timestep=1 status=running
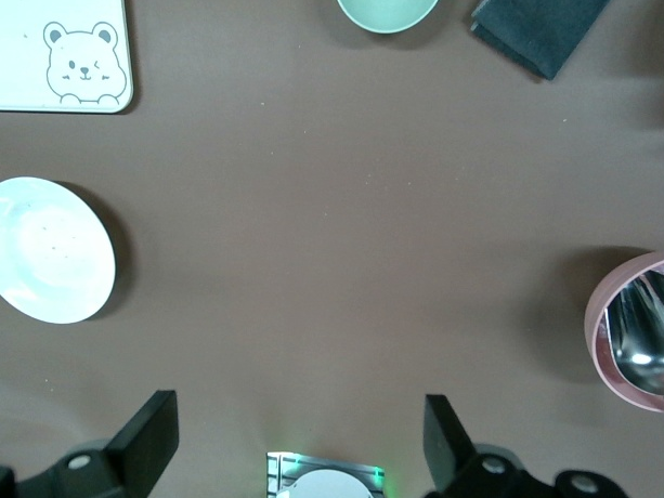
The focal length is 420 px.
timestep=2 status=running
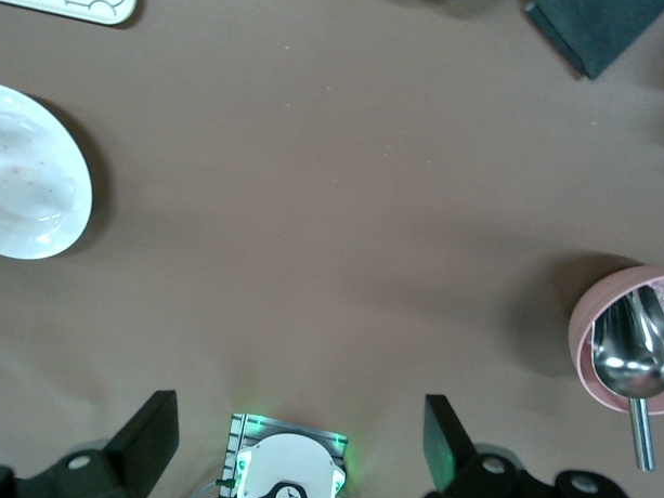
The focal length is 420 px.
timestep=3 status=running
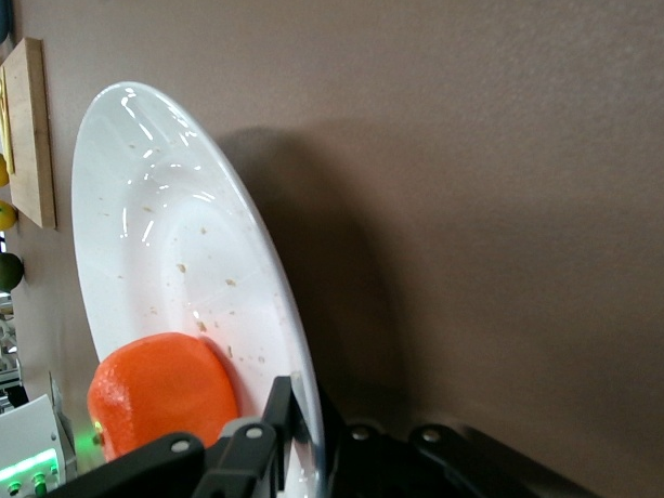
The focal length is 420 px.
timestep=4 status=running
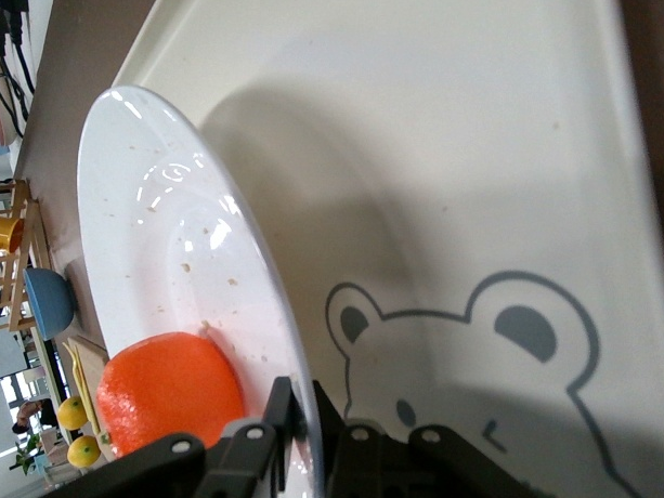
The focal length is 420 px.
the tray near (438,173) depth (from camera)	12.5 cm.
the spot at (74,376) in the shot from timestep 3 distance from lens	57.6 cm.
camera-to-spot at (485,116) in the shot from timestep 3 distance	11.2 cm.
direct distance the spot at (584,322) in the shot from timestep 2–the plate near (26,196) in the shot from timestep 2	73.8 cm.
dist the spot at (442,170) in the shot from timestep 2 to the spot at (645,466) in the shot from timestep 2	44.5 cm.
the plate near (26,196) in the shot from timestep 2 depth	56.5 cm.
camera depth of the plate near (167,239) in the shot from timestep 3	23.0 cm.
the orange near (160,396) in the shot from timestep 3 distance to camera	18.3 cm.
